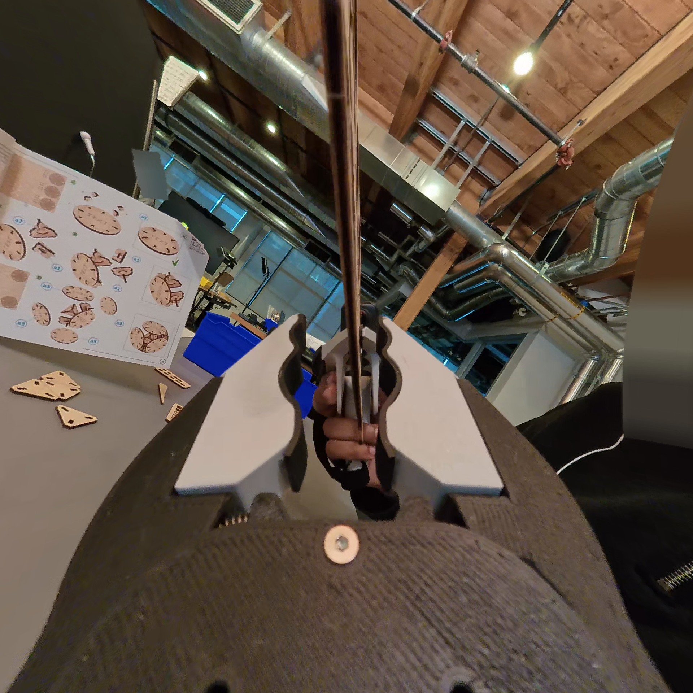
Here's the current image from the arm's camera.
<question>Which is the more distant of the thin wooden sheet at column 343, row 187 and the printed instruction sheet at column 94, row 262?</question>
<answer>The printed instruction sheet</answer>
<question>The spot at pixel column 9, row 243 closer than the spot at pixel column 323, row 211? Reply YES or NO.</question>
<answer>YES</answer>
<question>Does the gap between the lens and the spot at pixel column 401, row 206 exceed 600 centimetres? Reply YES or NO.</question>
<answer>NO</answer>
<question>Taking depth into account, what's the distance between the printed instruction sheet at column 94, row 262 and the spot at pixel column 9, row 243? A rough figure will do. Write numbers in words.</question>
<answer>Six centimetres</answer>
